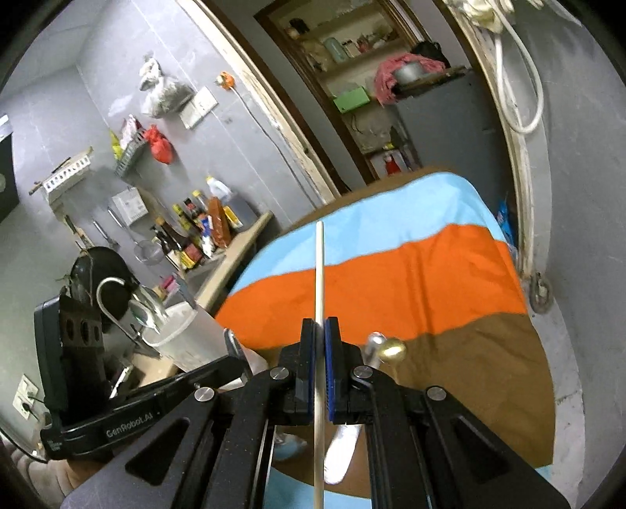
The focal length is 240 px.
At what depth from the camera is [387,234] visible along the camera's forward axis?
372 millimetres

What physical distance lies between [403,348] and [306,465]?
151 millimetres

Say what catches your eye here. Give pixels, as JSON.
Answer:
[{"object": "pale wooden chopstick", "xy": [319, 266]}]

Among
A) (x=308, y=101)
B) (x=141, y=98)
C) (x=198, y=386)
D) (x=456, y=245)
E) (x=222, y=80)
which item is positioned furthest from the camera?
(x=308, y=101)

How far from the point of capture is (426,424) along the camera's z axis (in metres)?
0.06

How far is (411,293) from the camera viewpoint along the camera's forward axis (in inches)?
10.80

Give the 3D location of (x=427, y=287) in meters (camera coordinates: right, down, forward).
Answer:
(0.136, 0.028, 0.266)

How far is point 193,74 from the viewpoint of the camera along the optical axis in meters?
0.58

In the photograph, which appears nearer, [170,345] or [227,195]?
[170,345]

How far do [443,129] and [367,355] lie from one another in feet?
3.45

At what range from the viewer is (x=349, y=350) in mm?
94

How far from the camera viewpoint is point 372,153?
72.41 inches

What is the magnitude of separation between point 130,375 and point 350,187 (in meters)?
2.06

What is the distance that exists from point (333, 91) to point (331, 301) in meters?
1.95

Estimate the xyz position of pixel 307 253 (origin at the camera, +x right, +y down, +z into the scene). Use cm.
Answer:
(-1.4, -1.9, 45.7)

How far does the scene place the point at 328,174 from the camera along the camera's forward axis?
0.83 meters

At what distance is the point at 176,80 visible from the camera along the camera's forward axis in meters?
0.57

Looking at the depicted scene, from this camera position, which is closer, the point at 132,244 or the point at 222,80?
the point at 222,80
